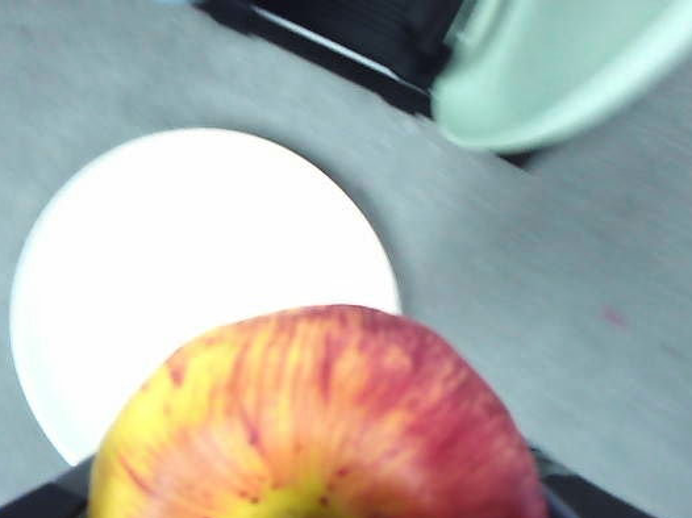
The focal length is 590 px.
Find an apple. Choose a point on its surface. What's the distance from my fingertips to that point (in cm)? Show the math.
Where the fingertips would meet: pixel (320, 428), depth ~ 13.4 cm
Apple: pixel (315, 443), depth ~ 8.0 cm
Ahead = object depth - fingertip depth = 8.0 - 13.4 = -5.4 cm
Right of the fingertips ~ -0.1 cm
Down from the fingertips ~ -0.8 cm
Straight-line distance = sqrt(ahead**2 + right**2 + down**2) = sqrt((-5.4)**2 + (-0.1)**2 + (-0.8)**2) = 5.5 cm
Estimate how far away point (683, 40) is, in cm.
19.8
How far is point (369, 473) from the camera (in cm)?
8.0
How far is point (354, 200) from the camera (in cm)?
34.7
